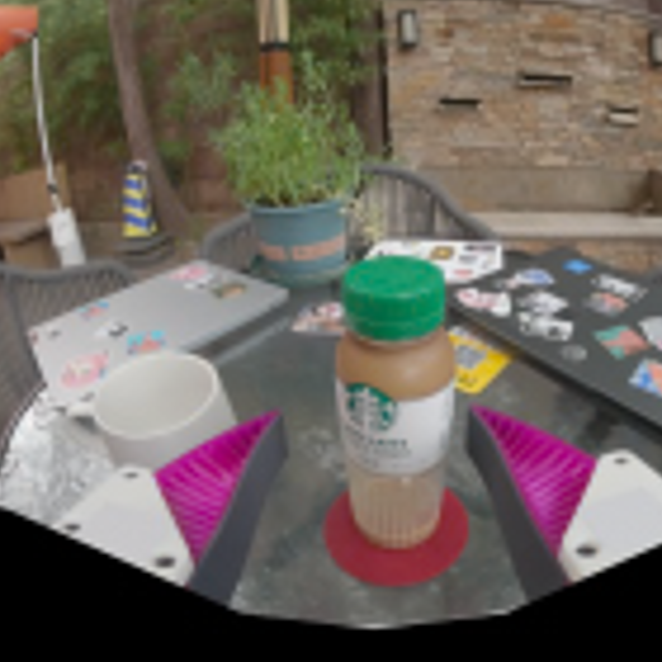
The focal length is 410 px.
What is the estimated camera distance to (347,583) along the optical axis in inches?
8.16

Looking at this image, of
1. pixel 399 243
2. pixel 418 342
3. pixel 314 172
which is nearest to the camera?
pixel 418 342

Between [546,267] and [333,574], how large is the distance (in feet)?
1.449

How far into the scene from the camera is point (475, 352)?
39.1 cm

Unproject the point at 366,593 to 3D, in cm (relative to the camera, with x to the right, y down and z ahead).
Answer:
(1.5, 15.3, 20.0)

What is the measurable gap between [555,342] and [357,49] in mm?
2744

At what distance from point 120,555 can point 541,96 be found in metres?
3.505

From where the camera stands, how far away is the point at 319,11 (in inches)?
82.42

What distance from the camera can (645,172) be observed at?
102.51 inches

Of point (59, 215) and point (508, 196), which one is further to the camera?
point (508, 196)

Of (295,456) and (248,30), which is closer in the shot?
(295,456)

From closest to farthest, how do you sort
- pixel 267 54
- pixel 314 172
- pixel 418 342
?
1. pixel 418 342
2. pixel 314 172
3. pixel 267 54

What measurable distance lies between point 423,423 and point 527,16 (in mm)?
3464

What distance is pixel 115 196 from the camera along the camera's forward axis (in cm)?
382.9

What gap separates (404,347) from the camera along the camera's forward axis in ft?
0.513

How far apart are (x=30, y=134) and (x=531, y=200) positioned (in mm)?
5082

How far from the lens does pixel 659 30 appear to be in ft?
6.144

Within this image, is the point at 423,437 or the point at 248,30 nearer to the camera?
the point at 423,437

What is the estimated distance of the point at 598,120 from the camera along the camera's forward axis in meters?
2.510

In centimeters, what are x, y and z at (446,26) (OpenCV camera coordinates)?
(84.5, -227.6, 241.2)

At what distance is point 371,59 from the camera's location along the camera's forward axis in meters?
2.481

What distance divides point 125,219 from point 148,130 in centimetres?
79.0

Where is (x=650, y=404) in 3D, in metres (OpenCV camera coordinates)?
(0.244, 0.072, 0.249)
